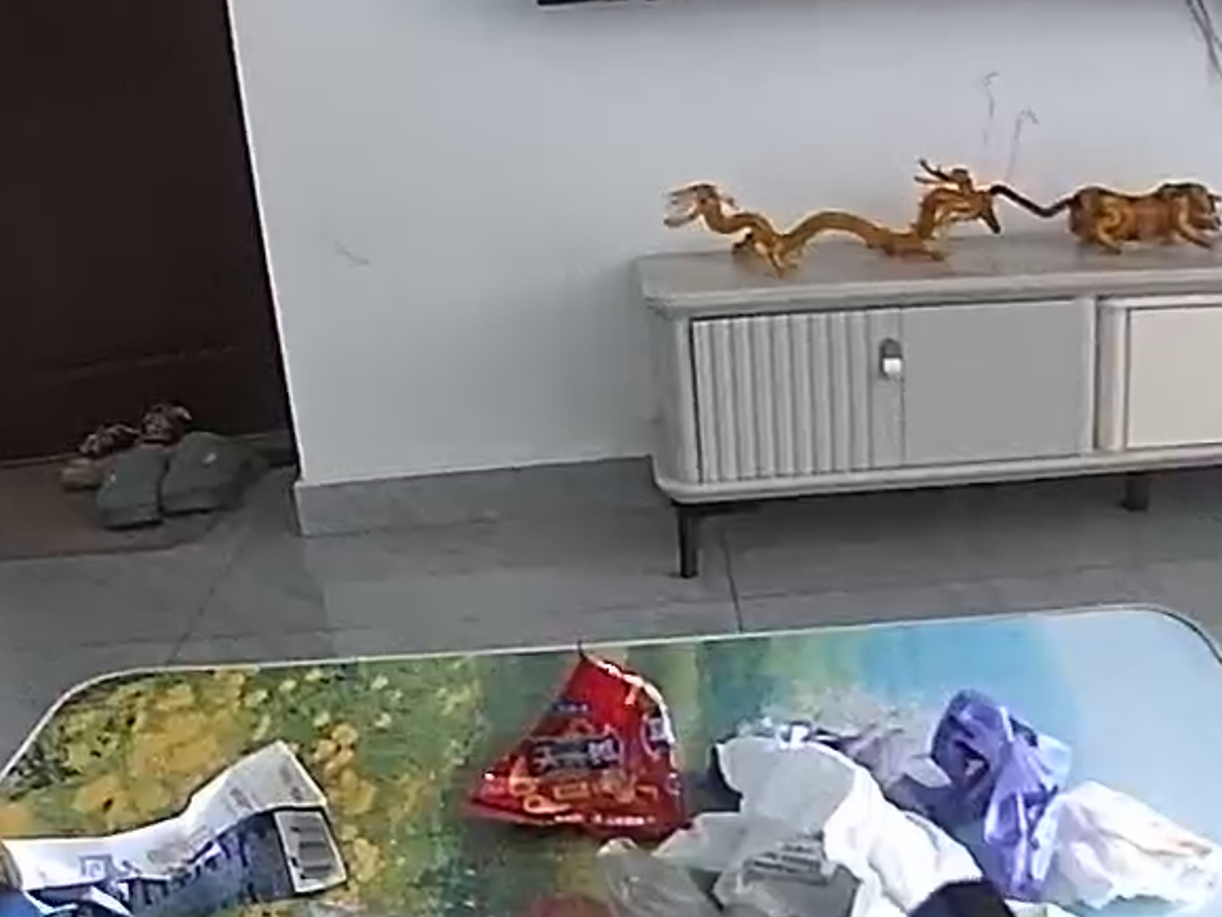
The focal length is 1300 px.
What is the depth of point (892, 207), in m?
1.856
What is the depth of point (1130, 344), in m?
1.643
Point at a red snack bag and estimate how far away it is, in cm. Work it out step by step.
Position in the image: (595, 762)
Edge pixels: (574, 832), (609, 663)
Size in pixels = sqrt((609 - 574)**2 + (832 - 663)**2) = 173 px
Physical size ~ 6.8 cm
Distance = focal length * physical size / size in pixels = 1300 * 6.8 / 173 = 51.1 cm
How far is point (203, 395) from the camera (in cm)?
274.2
